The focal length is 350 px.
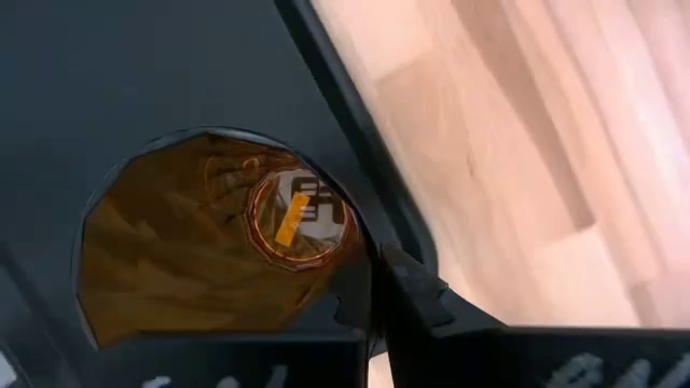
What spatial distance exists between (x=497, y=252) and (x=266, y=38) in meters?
0.217

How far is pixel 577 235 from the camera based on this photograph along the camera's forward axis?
9.28 inches

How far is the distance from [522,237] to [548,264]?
0.087ft

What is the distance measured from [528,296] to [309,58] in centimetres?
22.6

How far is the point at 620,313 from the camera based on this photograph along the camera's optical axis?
0.786 feet

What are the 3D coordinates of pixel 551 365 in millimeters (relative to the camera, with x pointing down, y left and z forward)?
(18, -22, 36)

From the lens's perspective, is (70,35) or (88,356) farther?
(88,356)

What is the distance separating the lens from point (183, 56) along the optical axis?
244 millimetres

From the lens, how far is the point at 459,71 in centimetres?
22.9

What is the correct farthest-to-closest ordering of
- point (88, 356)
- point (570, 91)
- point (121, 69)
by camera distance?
point (88, 356), point (121, 69), point (570, 91)

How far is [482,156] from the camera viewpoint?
23.5 centimetres

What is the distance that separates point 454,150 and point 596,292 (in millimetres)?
140

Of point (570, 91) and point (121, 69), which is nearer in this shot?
point (570, 91)

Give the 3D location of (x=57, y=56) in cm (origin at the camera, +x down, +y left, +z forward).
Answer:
(-10.3, 21.0, 25.5)

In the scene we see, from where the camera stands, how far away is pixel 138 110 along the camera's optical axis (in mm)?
253

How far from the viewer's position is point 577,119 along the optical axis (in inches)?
8.85

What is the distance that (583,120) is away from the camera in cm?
22.4
